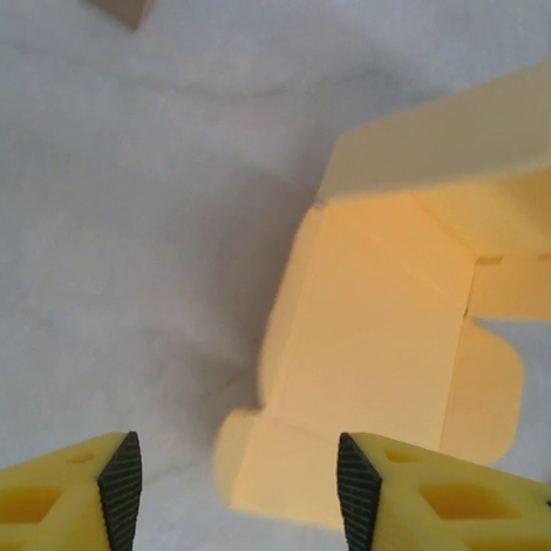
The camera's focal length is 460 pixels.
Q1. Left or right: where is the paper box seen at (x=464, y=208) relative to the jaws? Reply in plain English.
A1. Relative to my fingers, the paper box seen at (x=464, y=208) is on my right.

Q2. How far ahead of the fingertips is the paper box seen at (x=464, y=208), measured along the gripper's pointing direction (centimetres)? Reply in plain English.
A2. To be level with the paper box seen at (x=464, y=208), the gripper must still advance 16.6 cm.

